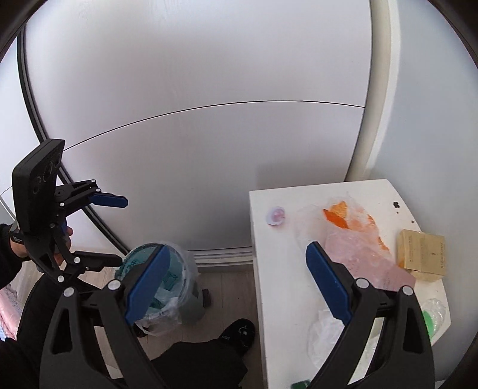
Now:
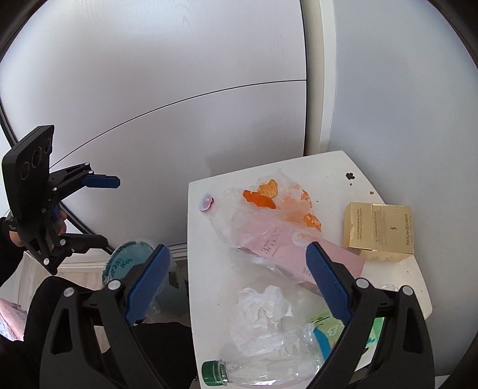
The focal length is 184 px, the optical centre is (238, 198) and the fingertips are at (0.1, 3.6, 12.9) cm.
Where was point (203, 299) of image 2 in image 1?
[279, 320]
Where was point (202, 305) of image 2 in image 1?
[278, 327]
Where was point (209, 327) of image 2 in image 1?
[286, 349]
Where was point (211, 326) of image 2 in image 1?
[289, 348]
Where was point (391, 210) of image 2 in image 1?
[431, 238]
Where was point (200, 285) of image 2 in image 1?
[275, 305]
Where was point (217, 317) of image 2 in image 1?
[295, 338]
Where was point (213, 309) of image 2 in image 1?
[290, 330]
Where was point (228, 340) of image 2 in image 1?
[306, 360]
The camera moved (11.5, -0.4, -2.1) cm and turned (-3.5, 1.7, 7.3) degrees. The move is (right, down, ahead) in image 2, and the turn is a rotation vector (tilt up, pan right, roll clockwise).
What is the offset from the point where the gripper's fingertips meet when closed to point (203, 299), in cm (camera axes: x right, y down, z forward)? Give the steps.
In image 1: (279, 320)
Lens distortion: too large to triangulate
Depth: about 22.7 cm
Right of the camera: about -4.9 cm
Down from the camera: about 14.2 cm
From the fingertips = (right, down, depth) - fingertips = (-4.9, 14.2, 22.7) - (0.1, 3.6, 12.9) = (-5.0, 10.6, 9.8) cm
Would the fingertips close on that exact spot? no
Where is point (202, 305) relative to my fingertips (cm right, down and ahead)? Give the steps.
In image 1: (278, 327)
Lens distortion: too large to triangulate
Depth: about 22.1 cm
Right of the camera: about -5.0 cm
Down from the camera: about 14.8 cm
From the fingertips = (right, down, depth) - fingertips = (-5.0, 14.8, 22.1) - (0.1, 3.6, 12.9) = (-5.1, 11.2, 9.2) cm
Would the fingertips close on that exact spot? no
